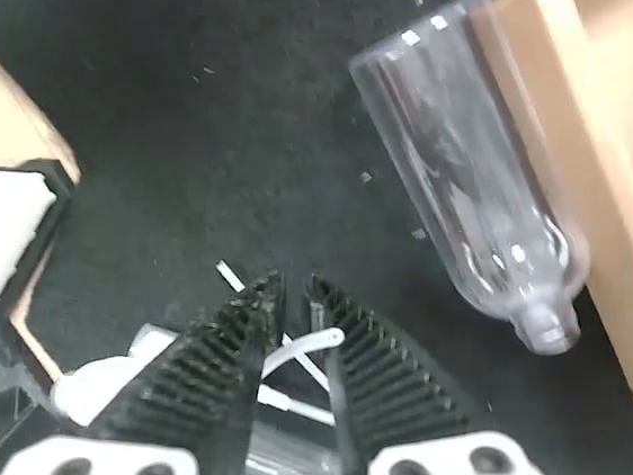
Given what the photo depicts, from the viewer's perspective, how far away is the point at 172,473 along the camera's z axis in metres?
0.07

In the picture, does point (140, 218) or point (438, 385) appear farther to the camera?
point (140, 218)

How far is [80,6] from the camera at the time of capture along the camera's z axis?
0.543ft

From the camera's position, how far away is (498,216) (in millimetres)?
150

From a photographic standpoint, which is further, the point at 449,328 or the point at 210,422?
the point at 449,328

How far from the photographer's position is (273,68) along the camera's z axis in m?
0.17

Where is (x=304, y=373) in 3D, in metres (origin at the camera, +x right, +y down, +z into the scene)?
(-0.005, 0.052, 0.197)

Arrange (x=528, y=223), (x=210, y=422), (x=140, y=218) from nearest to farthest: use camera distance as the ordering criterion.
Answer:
(x=210, y=422)
(x=528, y=223)
(x=140, y=218)

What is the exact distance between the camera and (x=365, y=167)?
17.6cm

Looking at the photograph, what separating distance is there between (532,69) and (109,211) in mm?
144

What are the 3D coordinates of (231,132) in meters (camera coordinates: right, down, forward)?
(-0.029, -0.036, 0.175)

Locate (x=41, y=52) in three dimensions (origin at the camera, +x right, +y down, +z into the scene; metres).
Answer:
(-0.091, -0.062, 0.170)

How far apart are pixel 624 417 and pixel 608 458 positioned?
0.065 ft

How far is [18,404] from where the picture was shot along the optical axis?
0.20 metres

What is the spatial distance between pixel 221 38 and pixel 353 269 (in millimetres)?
91

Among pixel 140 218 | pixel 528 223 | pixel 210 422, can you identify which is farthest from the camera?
pixel 140 218

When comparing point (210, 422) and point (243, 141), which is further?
point (243, 141)

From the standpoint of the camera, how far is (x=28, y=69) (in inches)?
6.75

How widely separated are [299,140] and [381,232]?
0.04 m

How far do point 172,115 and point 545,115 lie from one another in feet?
0.39

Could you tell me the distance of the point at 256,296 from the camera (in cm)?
12.4

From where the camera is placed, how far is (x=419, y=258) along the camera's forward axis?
0.18 m

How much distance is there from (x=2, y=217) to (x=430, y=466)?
16.0 centimetres
